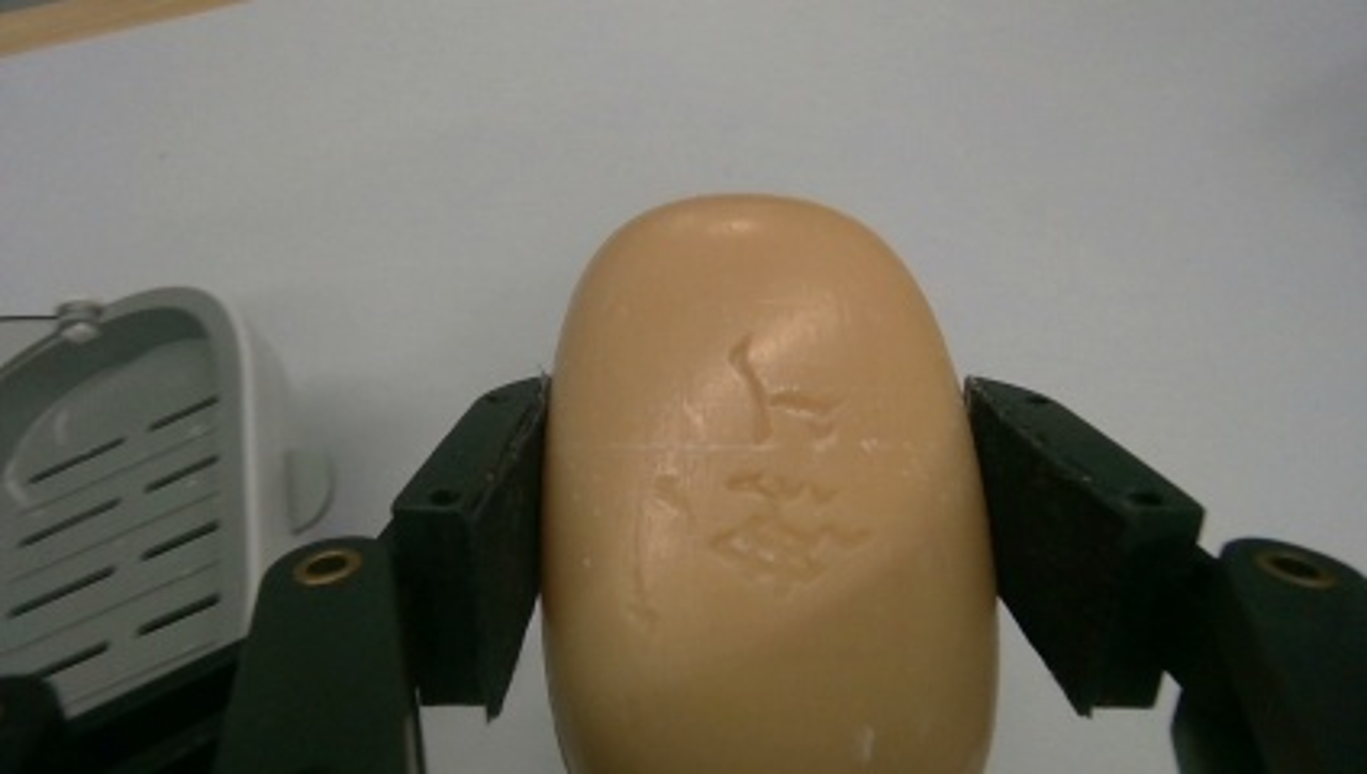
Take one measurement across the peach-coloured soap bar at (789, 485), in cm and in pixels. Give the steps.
True size ≈ 5.2 cm
Endpoints: (546, 485), (978, 485)
Size in the image = 978 − 546 = 432 px
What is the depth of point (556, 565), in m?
0.08
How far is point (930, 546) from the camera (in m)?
0.08
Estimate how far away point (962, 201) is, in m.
0.27
